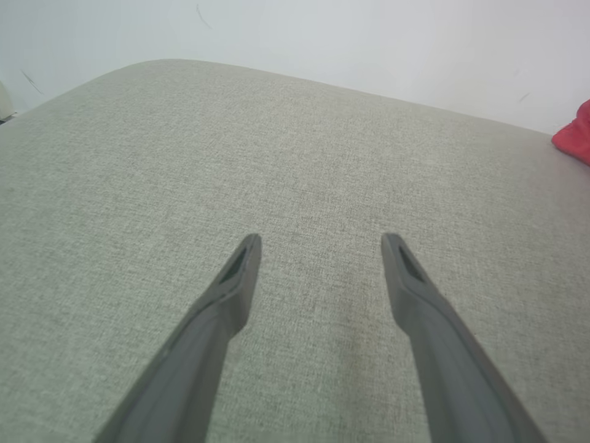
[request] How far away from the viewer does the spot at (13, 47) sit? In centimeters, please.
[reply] around 64 cm
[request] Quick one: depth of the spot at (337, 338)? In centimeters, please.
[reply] around 14 cm
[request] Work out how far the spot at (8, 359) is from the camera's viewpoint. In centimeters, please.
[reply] around 13 cm
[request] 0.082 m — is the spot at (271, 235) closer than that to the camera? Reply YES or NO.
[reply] NO
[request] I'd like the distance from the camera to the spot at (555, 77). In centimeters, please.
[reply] around 46 cm
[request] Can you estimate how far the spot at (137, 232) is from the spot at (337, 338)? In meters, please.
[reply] around 0.13 m
